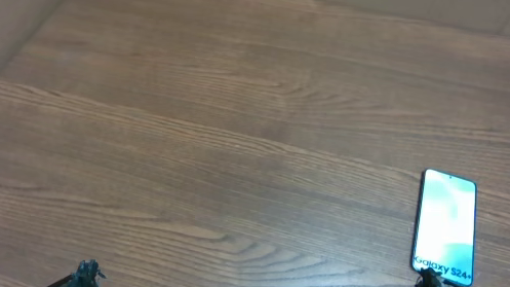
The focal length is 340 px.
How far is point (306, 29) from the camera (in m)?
0.651
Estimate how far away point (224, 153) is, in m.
0.504
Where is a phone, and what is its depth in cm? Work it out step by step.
Location: (443, 241)
Edge pixels: (415, 224), (474, 230)
Apparent size = √((474 - 415)² + (230 - 224)²) = 59 px
Real size ≈ 8.1 cm
Depth = focal length · real size / apparent size = 340 · 8.1 / 59 = 46.7 cm
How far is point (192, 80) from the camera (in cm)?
57.4
